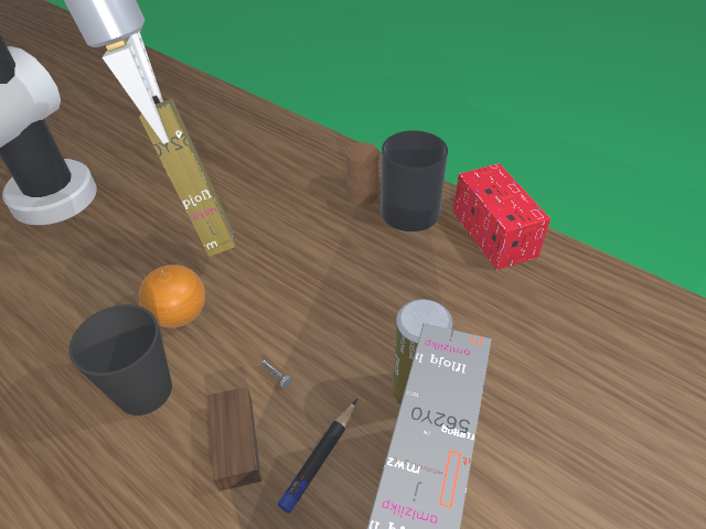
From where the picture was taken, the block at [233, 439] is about 554 mm away.
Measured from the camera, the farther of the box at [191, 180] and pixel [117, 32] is the box at [191, 180].
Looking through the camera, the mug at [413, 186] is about 735 mm away.
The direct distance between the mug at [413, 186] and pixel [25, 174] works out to 546 mm.
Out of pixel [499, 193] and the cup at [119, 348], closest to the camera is the cup at [119, 348].
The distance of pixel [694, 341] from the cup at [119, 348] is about 666 mm.
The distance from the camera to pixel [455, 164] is 2211 mm.
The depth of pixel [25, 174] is 781 mm.
